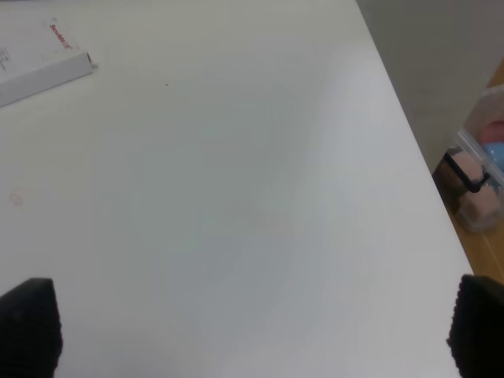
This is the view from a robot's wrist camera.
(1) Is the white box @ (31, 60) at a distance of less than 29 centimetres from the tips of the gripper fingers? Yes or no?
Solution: no
